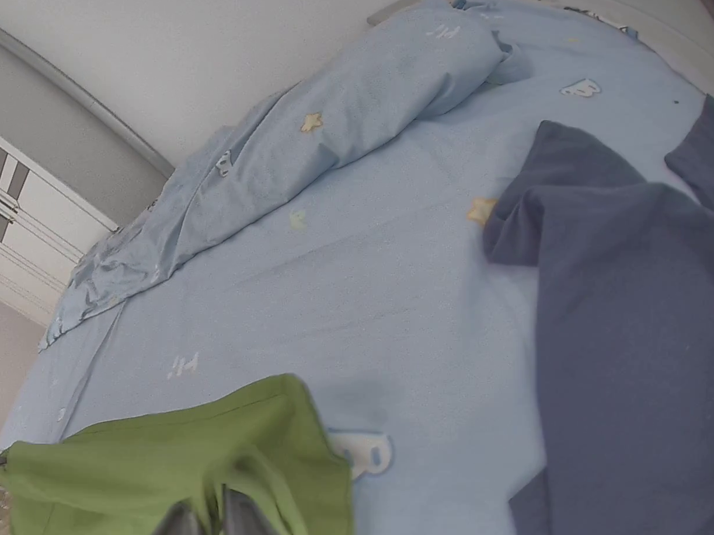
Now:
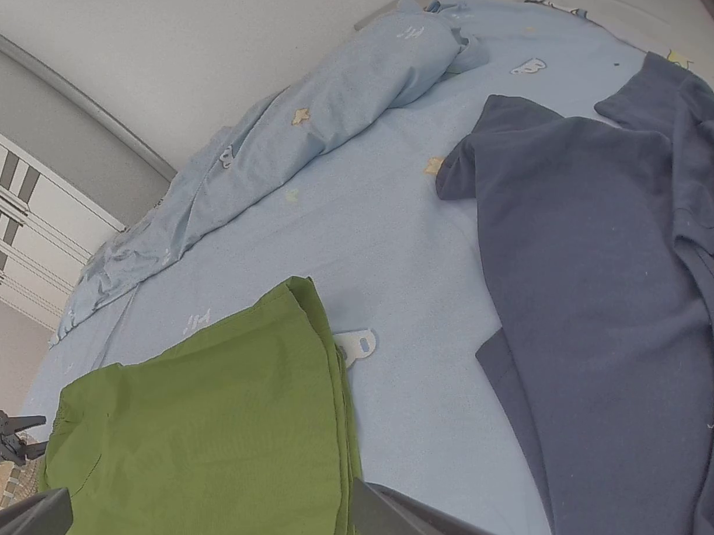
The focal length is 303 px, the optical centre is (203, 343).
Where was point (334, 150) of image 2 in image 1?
[350, 165]
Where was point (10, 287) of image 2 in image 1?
[2, 284]
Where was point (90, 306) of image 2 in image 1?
[78, 315]
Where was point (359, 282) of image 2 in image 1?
[379, 363]
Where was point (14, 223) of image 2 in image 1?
[4, 220]
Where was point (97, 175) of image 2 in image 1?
[89, 172]
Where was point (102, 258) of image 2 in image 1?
[91, 263]
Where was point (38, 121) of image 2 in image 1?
[29, 113]
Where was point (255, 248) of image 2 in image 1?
[252, 282]
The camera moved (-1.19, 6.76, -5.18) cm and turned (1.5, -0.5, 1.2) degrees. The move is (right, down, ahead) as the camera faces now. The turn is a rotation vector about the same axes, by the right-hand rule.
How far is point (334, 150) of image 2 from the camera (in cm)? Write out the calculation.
Same point in image 1: (350, 165)
Lens distortion: too large to triangulate
Estimated depth ~ 38.1 cm
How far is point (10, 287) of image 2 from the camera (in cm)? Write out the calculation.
Same point in image 1: (2, 284)
Lens distortion: too large to triangulate
Estimated depth ~ 203.7 cm
